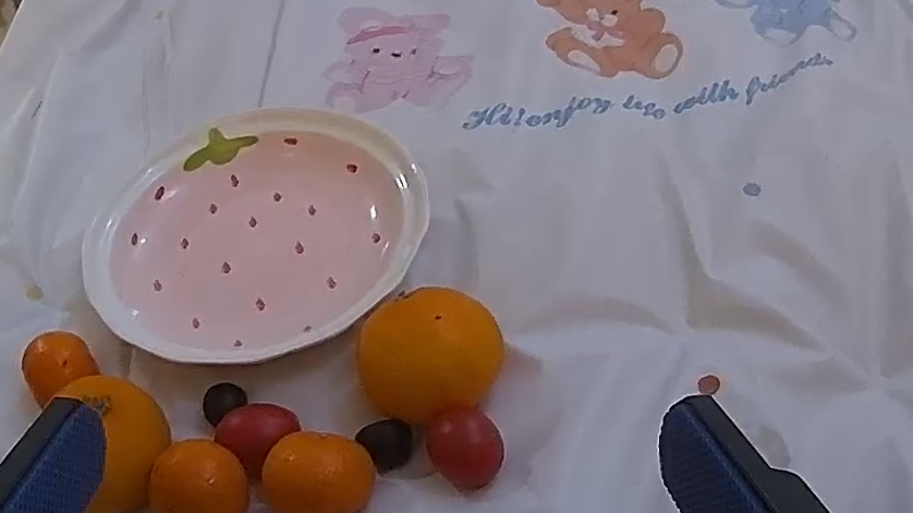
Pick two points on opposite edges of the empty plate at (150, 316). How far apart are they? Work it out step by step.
Physical size ≈ 19.4 cm
Edge pixels: (107, 322), (409, 154)
Size in pixels = √((409 - 107)² + (322 - 154)²) = 346 px
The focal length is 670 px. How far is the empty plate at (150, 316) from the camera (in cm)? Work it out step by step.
Depth = focal length × physical size / size in pixels = 670 × 19.4 / 346 = 37.6 cm
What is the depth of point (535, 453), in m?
0.254
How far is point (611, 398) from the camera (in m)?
0.268
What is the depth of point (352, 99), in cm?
47.0
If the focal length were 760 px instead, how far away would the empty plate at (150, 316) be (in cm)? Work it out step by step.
Depth = focal length × physical size / size in pixels = 760 × 19.4 / 346 = 42.6 cm
